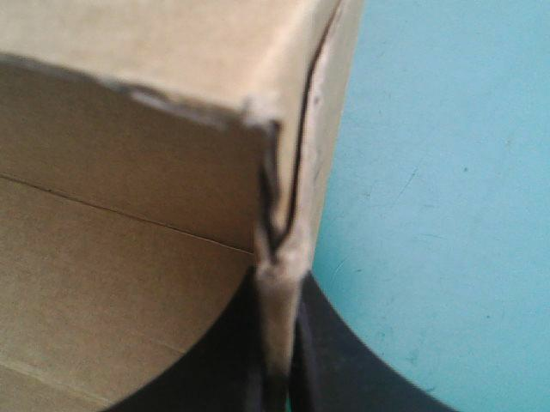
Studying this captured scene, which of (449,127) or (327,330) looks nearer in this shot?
(327,330)

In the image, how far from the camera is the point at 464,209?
0.309 m

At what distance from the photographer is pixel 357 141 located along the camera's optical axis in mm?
323

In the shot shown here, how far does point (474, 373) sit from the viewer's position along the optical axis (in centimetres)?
29.5

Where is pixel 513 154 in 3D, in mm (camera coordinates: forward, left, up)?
(311, -174, 23)

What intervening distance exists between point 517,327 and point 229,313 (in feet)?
0.918

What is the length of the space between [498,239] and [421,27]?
0.556 ft

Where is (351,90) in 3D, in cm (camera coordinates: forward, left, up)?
(32.9, -6.0, 7.4)

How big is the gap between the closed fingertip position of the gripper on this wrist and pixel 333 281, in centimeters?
19.7

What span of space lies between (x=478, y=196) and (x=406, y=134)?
67 mm

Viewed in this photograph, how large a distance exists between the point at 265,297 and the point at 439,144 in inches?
10.11

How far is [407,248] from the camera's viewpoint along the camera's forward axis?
30.9 centimetres

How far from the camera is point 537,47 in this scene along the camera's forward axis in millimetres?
320

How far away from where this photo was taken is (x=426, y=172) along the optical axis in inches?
12.39

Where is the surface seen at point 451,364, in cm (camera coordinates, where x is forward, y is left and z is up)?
(29.7, -12.3, -12.4)

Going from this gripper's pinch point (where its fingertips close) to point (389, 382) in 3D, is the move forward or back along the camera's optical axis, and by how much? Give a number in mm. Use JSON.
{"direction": "back", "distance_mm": 55}

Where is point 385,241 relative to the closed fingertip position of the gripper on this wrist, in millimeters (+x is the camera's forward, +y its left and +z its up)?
(189, -80, -9)

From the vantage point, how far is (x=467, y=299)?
30.1cm

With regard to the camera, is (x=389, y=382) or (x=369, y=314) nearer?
(x=389, y=382)

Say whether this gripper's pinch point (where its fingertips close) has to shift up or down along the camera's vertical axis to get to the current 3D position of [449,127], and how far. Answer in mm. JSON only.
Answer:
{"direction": "up", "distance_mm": 76}

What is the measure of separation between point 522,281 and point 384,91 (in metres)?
0.168

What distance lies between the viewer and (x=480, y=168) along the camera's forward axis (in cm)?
31.2

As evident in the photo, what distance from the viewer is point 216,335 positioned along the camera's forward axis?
0.083 meters

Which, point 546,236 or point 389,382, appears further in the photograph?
point 546,236

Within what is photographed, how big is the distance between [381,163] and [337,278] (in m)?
0.092
